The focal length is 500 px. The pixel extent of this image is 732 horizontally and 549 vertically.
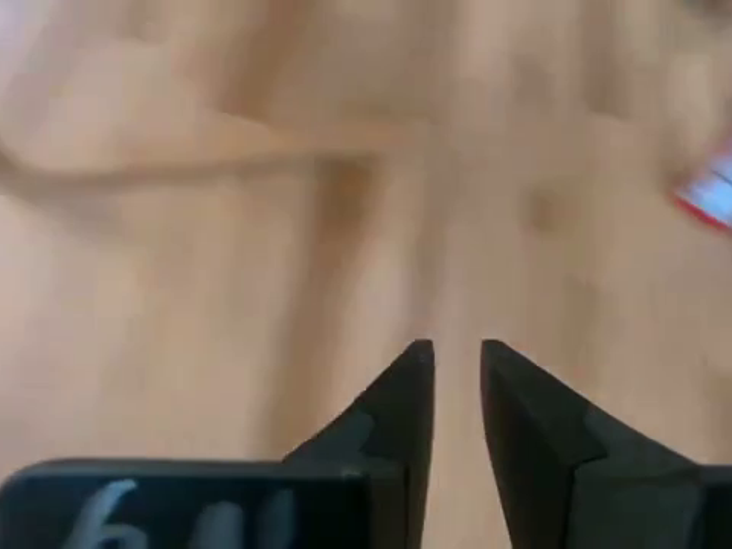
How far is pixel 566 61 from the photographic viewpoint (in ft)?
1.25

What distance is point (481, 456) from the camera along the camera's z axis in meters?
0.26

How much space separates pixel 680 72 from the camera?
38.6cm

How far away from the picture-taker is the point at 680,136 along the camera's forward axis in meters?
0.36

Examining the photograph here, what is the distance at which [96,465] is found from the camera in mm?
37

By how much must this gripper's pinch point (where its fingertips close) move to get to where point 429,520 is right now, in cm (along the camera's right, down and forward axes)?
(1.1, 10.7, 14.4)

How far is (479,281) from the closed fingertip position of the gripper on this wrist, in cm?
20.3

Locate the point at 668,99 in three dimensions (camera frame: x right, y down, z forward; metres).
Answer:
(0.244, -0.141, 0.373)

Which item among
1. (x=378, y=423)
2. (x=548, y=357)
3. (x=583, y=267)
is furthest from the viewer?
(x=583, y=267)

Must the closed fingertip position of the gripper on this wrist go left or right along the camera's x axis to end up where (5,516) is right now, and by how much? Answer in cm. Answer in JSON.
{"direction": "left", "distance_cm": 4.8}

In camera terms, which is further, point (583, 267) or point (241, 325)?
point (583, 267)

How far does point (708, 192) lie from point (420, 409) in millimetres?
338

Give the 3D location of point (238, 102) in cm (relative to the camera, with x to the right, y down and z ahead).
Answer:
(-8.4, -11.5, 34.1)

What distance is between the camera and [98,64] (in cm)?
34.4

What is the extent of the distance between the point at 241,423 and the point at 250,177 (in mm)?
149

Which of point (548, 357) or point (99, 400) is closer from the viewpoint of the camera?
point (99, 400)

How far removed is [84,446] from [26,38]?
0.879 ft

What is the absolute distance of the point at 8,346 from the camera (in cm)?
27.2

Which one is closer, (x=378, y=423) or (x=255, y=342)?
(x=378, y=423)

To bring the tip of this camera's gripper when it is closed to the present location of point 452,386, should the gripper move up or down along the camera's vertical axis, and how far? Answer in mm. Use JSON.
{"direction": "down", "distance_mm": 44}

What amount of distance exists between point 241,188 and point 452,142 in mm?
144

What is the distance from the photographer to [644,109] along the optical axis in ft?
1.21

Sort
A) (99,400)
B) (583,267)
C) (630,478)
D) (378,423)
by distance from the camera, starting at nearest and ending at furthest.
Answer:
(630,478), (378,423), (99,400), (583,267)

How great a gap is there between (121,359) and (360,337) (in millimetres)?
126

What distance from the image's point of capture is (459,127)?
347 millimetres

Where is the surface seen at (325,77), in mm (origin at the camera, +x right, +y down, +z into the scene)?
(-28, -140, 355)

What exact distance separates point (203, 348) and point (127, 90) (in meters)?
0.18
